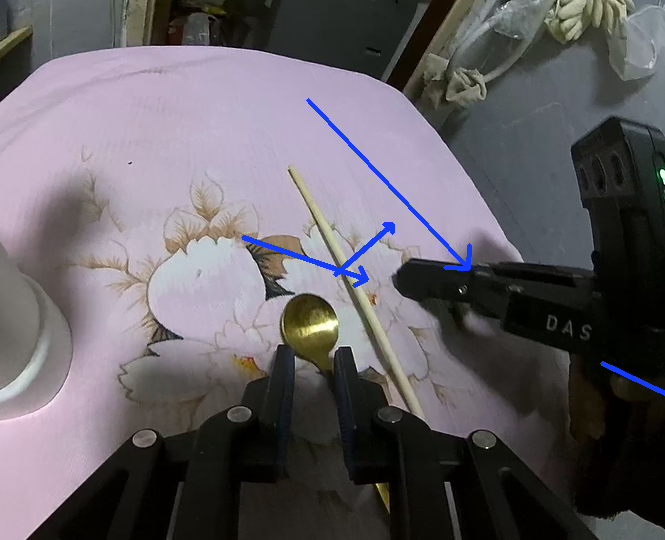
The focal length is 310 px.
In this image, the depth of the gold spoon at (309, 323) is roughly 132mm.
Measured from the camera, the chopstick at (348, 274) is 159mm away.
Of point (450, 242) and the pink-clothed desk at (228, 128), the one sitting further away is point (450, 242).
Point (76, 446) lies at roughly 72mm from the camera.
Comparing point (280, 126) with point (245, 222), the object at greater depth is point (280, 126).
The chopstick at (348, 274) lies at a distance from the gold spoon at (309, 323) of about 39mm.
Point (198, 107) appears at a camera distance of 186mm.
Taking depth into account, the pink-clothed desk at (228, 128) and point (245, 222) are 85mm apart.
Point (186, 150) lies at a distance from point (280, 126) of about 76mm.
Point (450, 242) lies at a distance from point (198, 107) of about 210mm.
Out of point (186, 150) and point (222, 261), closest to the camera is point (222, 261).
